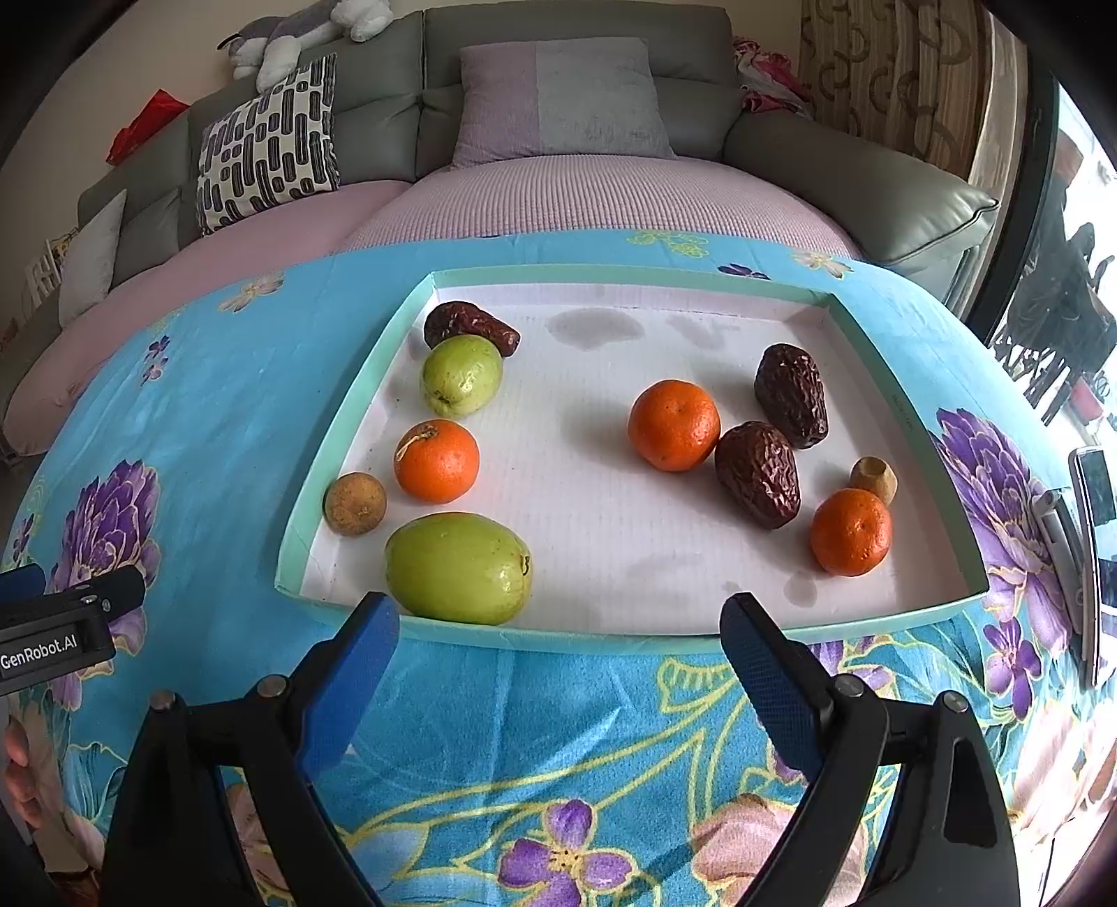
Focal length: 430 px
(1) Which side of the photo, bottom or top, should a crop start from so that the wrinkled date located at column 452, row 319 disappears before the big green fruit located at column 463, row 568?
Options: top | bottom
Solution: top
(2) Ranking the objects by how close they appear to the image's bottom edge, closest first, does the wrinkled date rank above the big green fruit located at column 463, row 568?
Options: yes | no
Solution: no
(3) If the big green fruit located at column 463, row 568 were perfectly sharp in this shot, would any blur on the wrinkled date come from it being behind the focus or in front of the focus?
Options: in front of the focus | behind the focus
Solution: behind the focus
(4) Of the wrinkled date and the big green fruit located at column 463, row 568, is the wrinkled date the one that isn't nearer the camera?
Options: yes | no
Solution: yes
